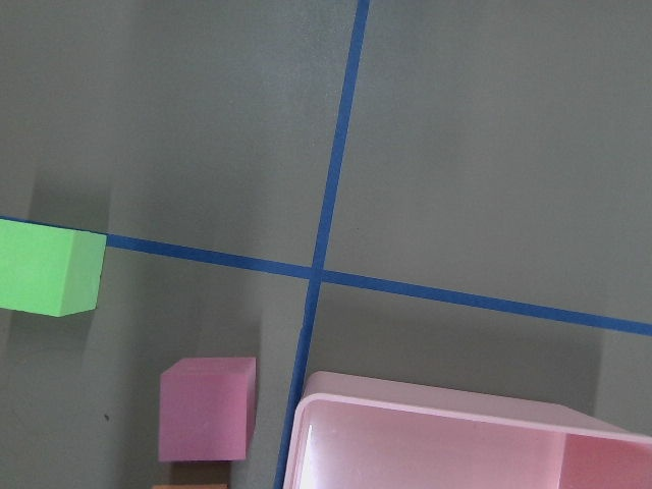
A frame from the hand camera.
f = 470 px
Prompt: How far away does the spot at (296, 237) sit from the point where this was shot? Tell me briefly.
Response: In camera coordinates, the spot at (296, 237) has a depth of 15.5 in.

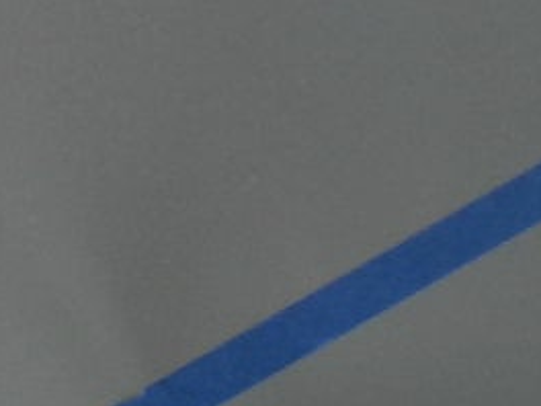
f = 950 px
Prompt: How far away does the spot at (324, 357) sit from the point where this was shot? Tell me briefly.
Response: In camera coordinates, the spot at (324, 357) has a depth of 7.2 in.

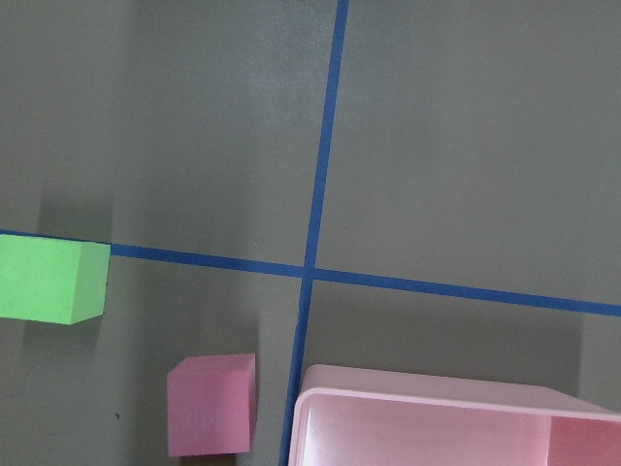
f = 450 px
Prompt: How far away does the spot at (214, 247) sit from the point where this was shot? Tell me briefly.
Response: In camera coordinates, the spot at (214, 247) has a depth of 15.6 in.

